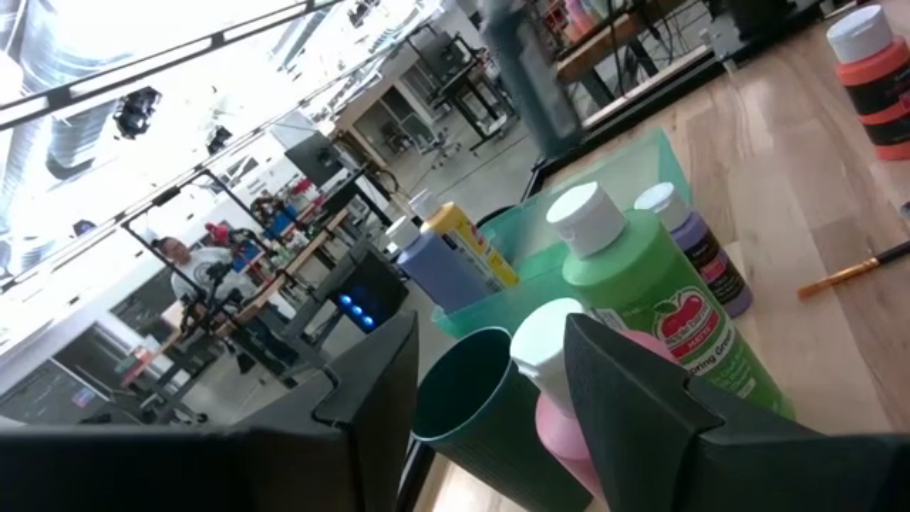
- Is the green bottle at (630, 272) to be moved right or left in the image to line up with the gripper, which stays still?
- Left.
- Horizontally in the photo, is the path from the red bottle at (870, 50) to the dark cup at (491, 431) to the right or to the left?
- Left.
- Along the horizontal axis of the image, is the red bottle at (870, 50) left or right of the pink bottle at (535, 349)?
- Right.
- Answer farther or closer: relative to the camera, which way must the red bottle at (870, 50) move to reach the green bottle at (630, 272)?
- Closer.
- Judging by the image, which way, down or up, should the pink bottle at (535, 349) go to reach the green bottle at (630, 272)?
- Up.
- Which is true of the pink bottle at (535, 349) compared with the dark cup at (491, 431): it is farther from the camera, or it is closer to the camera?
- Closer.
